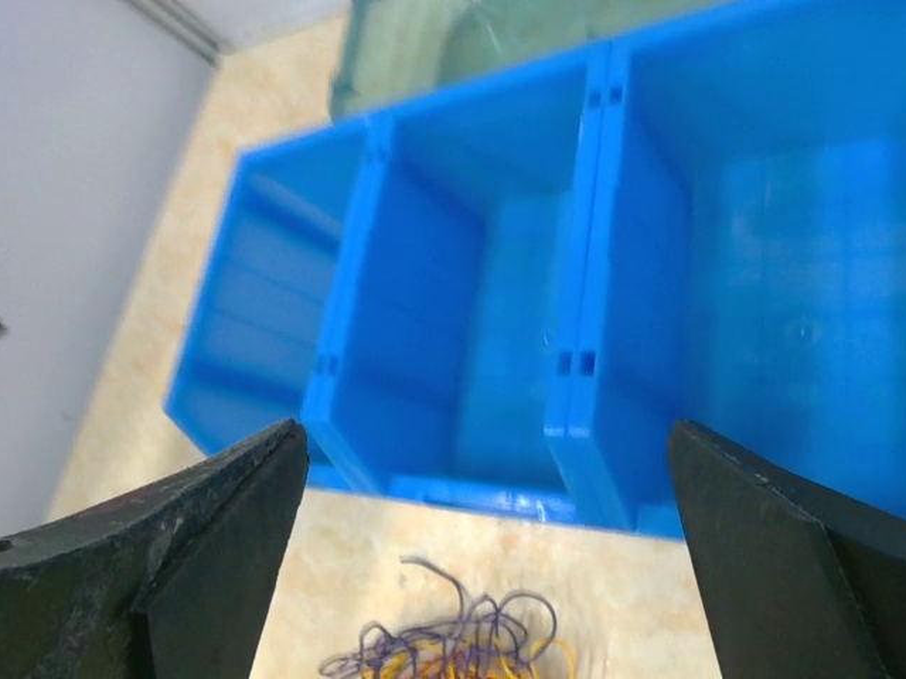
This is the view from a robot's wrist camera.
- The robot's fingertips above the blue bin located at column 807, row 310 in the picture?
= no
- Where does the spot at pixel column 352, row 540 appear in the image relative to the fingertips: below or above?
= below
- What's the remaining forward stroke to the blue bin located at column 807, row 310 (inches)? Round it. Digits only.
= 6
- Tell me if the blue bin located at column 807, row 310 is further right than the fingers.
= yes
